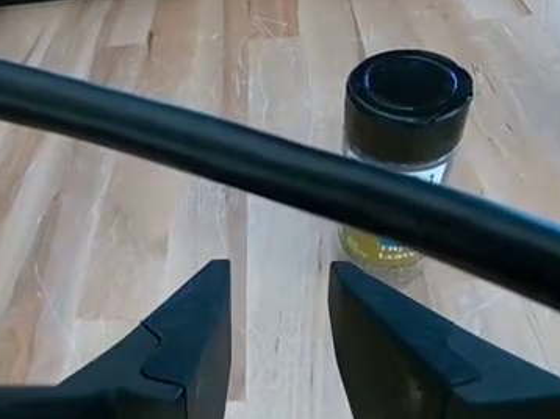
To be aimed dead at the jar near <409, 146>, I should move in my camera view up.
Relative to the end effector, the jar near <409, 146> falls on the right.
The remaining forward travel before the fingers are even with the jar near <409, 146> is 0.073 m.
